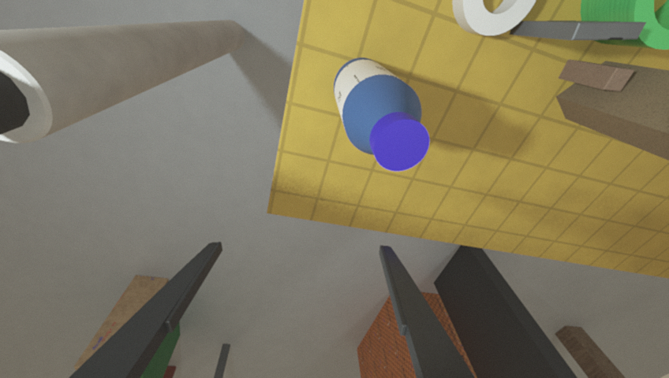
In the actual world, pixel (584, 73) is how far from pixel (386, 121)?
24 cm.
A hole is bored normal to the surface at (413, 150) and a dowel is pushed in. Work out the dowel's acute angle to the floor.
90 degrees.
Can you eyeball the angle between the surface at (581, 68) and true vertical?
0 degrees.
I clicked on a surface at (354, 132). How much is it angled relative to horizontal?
65 degrees.
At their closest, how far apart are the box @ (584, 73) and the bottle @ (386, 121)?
18 cm.
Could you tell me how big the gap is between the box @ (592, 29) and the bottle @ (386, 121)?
12 cm.
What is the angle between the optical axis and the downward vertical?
33 degrees.
